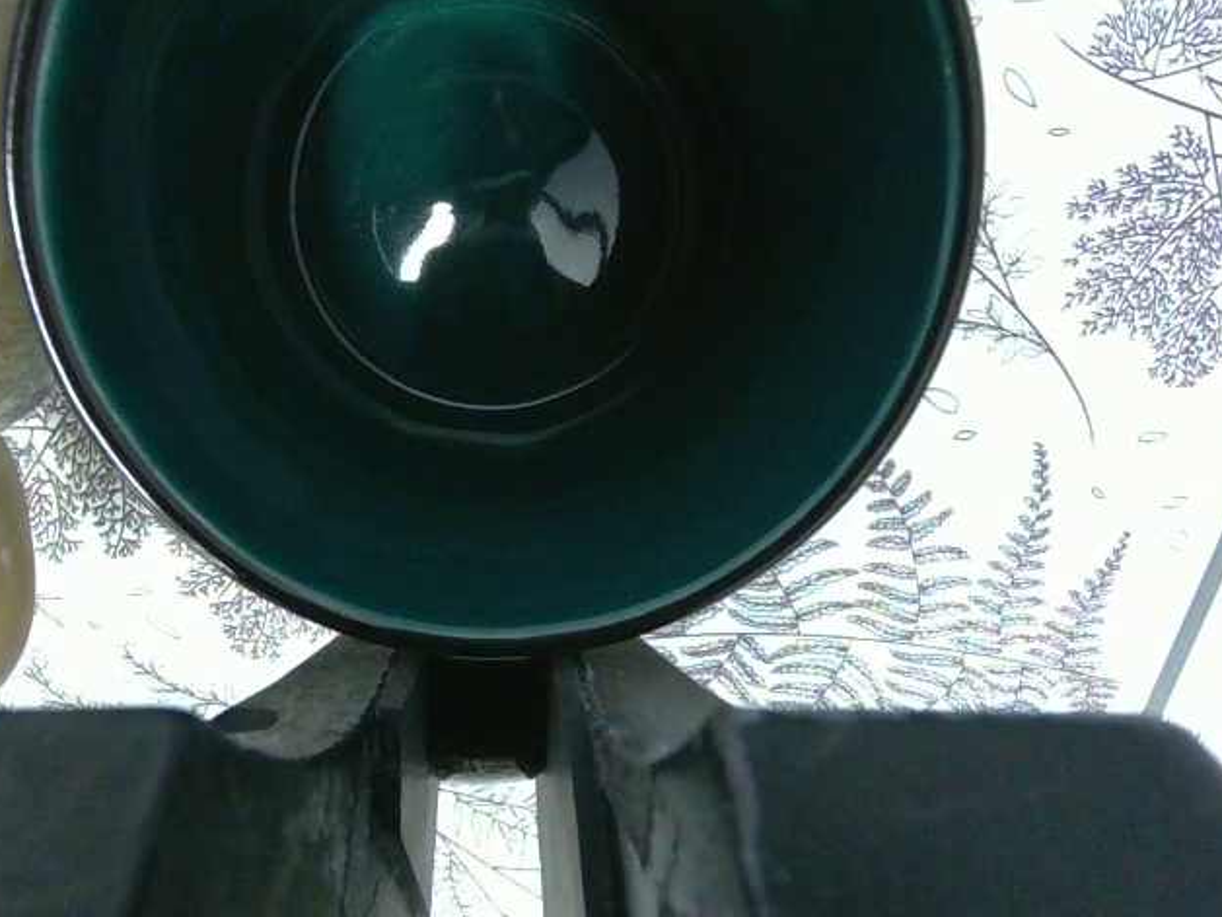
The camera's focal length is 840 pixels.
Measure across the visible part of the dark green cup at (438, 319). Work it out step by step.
Actual size ≈ 9.5 cm
Edges: (39, 319), (952, 319)
Size in pixels = 952 - 39 = 913 px
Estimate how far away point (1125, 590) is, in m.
0.178
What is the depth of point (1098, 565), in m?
0.177
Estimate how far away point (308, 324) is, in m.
0.140
